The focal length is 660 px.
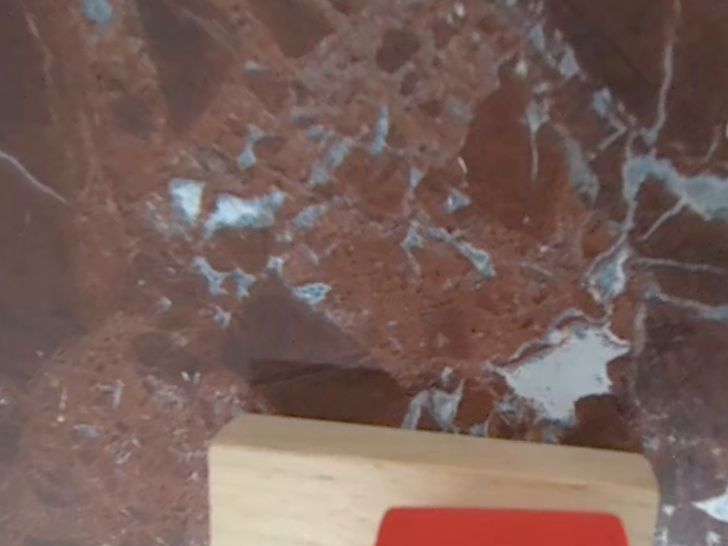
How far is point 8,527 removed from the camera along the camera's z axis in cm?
14.3

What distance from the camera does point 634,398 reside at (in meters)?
0.112

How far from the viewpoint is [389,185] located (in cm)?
11.6

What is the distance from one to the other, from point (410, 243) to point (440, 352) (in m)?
0.019

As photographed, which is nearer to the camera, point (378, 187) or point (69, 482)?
point (378, 187)

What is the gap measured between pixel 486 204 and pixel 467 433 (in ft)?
0.128

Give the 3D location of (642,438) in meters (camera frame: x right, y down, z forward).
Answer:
(0.051, 0.028, 0.112)

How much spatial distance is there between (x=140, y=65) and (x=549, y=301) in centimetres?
7.7

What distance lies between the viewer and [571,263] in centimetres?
11.1

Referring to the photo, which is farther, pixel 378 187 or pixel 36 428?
pixel 36 428

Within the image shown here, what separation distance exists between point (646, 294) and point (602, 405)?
2.0cm

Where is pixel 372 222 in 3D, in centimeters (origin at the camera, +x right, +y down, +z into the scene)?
(0.3, -0.7, 11.8)

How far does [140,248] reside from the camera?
12.8 cm

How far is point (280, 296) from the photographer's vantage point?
123 mm

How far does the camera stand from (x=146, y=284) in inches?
5.06

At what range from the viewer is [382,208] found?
0.384ft

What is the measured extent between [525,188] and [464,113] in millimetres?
15

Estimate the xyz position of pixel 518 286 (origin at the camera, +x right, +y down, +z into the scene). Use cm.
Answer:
(2.7, 0.2, 11.4)

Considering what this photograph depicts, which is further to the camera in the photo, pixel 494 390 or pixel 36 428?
pixel 36 428

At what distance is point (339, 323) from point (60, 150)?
0.177ft

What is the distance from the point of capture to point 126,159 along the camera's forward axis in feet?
0.413
